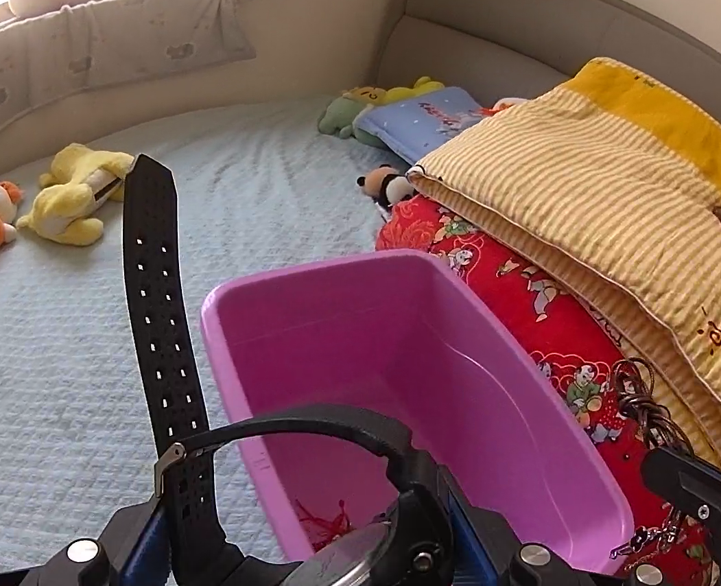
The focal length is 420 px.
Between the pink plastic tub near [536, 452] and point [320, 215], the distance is 23.1 inches.
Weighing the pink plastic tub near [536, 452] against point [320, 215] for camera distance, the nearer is the pink plastic tub near [536, 452].
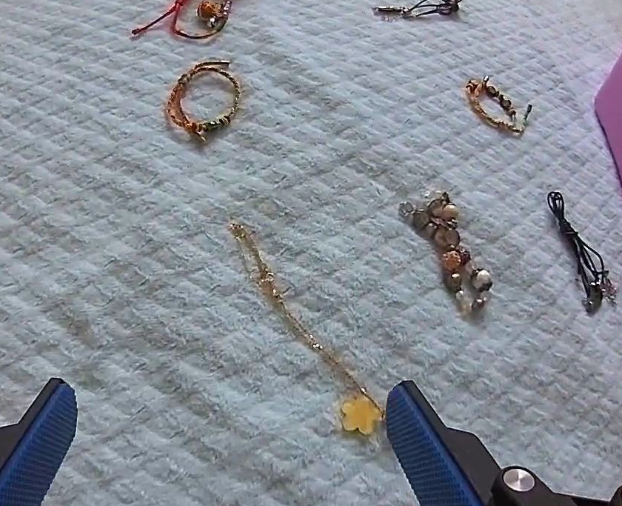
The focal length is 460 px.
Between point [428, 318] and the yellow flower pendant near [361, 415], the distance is 2.6 inches.
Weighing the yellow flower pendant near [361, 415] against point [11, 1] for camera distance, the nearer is the yellow flower pendant near [361, 415].
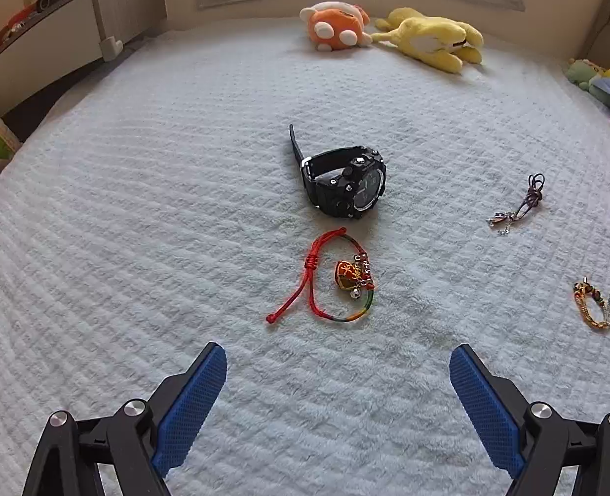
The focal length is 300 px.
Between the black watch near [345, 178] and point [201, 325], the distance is 5.9 inches.
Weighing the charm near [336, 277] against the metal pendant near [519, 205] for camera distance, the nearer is the charm.
